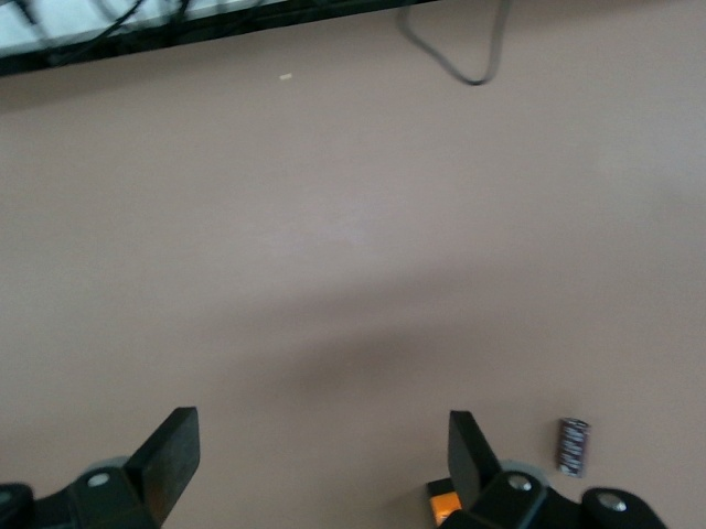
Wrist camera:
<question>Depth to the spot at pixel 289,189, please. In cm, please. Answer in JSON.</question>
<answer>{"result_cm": 50.3}</answer>
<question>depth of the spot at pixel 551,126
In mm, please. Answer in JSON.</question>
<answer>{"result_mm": 513}</answer>
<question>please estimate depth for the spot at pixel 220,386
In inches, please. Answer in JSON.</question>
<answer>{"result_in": 20.0}</answer>
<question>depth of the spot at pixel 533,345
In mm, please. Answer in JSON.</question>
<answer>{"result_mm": 523}</answer>
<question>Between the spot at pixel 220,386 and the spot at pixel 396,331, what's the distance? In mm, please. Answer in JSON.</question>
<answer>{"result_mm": 221}</answer>
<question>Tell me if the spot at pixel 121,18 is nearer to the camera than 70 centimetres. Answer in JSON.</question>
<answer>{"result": true}</answer>
